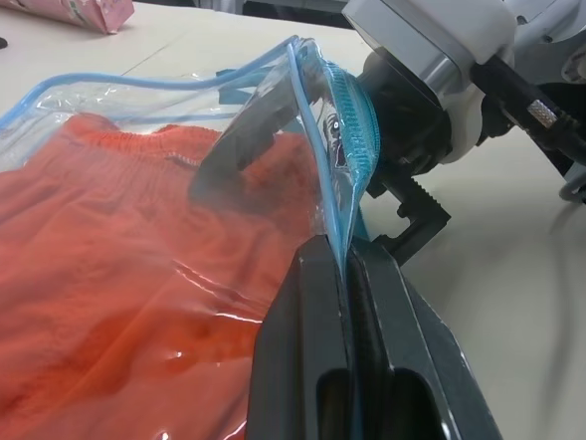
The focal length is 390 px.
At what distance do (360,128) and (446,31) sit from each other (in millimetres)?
39

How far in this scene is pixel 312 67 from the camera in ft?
0.418

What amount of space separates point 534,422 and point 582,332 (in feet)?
0.221

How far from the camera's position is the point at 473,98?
13.8 centimetres

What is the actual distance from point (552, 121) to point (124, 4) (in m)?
0.538

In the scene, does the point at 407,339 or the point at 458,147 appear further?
the point at 458,147

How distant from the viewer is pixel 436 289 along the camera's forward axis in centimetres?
20.2

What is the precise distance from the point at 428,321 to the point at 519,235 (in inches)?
8.99

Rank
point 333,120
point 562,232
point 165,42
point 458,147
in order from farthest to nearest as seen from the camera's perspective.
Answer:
point 165,42
point 562,232
point 458,147
point 333,120

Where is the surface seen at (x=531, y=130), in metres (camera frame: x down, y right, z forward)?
(-0.028, 0.076, 0.123)

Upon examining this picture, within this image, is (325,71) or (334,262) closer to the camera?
(334,262)

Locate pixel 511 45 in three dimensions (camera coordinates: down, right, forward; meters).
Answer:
(-0.057, 0.071, 0.126)

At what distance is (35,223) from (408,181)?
0.177m

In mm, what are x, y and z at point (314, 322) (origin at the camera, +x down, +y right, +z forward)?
(16, 3, 62)

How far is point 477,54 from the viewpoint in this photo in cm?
11.7

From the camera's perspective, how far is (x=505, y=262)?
230mm

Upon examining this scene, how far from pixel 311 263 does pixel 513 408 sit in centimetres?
13.8

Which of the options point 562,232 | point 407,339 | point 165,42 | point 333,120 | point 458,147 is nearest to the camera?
point 407,339

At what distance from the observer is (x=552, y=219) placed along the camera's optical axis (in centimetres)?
27.3

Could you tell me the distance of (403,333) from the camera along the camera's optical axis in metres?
0.061

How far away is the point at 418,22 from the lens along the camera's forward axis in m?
0.117

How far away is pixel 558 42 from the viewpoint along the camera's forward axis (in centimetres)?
17.1

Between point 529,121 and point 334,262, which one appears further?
point 529,121
